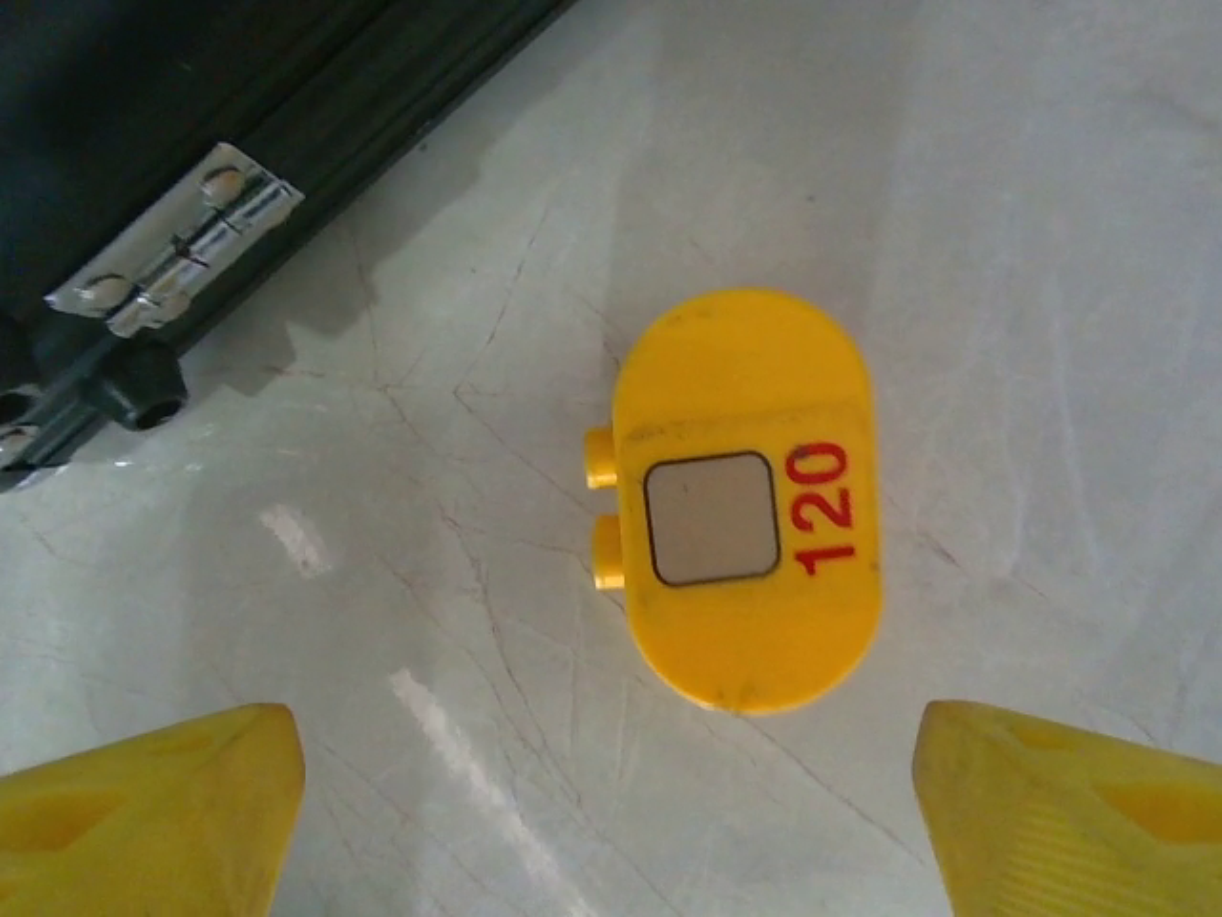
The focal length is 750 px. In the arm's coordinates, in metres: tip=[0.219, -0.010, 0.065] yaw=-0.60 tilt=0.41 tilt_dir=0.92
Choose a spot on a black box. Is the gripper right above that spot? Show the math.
Black box: at (191, 94)
Where the gripper would land: (598, 633)
Error right in the image ≈ -0.045 m
Error up in the image ≈ 0.077 m
Image right, in the arm's axes = (cos(yaw), sin(yaw)) = (cos(-0.60), sin(-0.60)) = (0.825, -0.565)
Image up, in the arm's axes = (-sin(yaw), cos(yaw)) = (0.565, 0.825)
Move = error right · image right + error up · image up = -0.045 · (0.825, -0.565) + 0.077 · (0.565, 0.825) = (0.006, 0.089) m
Goal = tip + move = (0.219, -0.010) + (0.006, 0.089) = (0.225, 0.079) m
Length of the move = √(0.006² + 0.089²) = 0.089 m
Lined up (within 0.02 m)? 0.089 ≥ 0.02, so no
